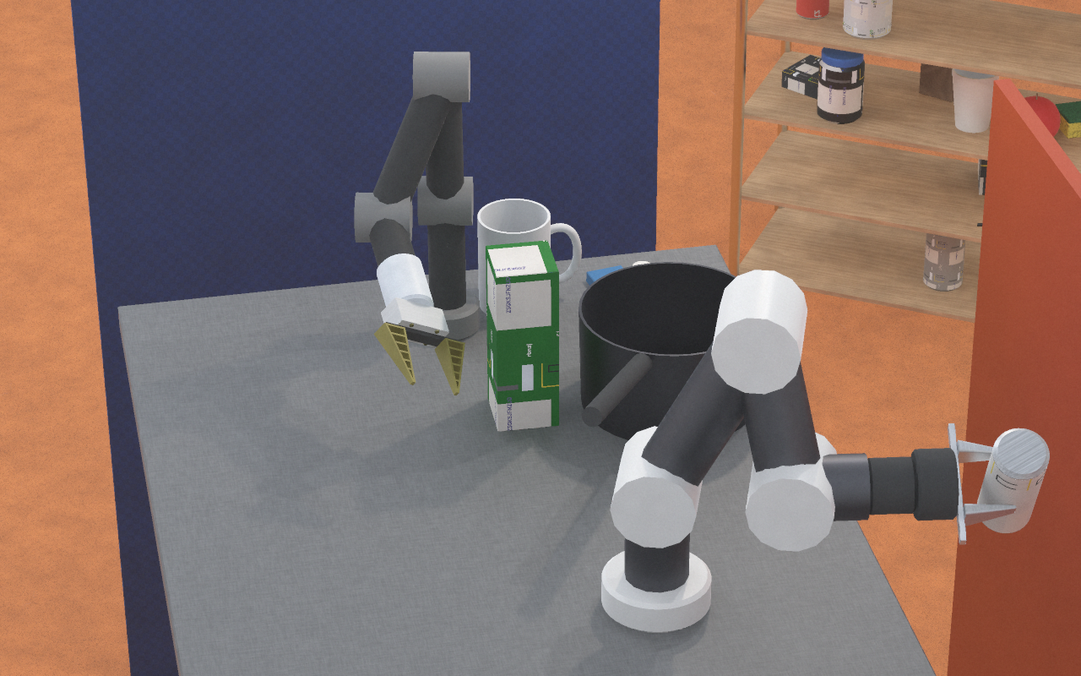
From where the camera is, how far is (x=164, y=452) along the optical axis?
10.998ft

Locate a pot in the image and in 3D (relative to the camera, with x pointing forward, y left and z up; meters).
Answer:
[646,324], at (3.500, -0.118, 0.016)

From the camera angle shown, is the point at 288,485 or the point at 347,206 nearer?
the point at 288,485

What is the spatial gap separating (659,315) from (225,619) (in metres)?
0.67

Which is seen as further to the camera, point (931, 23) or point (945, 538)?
point (931, 23)

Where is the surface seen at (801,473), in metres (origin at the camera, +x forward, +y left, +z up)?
(2.931, -0.244, -0.127)

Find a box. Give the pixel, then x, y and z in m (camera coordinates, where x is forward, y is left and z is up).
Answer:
(523,335), at (3.327, 0.018, 0.003)

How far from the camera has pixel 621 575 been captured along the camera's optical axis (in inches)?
121.83

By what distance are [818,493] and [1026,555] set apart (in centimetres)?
92.1

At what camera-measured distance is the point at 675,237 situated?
5.39m

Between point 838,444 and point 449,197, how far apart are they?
1.51 m

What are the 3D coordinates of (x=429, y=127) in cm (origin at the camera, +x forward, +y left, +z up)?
(337.5, 12.0, 22.7)

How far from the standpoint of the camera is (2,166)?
5.62 m

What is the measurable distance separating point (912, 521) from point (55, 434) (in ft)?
4.35

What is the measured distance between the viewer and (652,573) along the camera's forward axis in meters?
3.06

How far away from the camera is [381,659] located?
3.04 metres

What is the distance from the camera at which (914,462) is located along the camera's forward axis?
116.94 inches

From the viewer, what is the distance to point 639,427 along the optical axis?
132.02 inches

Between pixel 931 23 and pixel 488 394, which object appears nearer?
pixel 488 394
